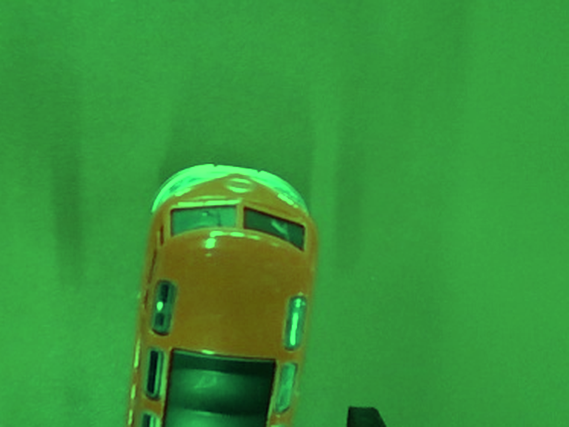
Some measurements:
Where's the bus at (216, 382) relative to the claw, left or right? right
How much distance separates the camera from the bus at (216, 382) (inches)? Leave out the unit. 6.0
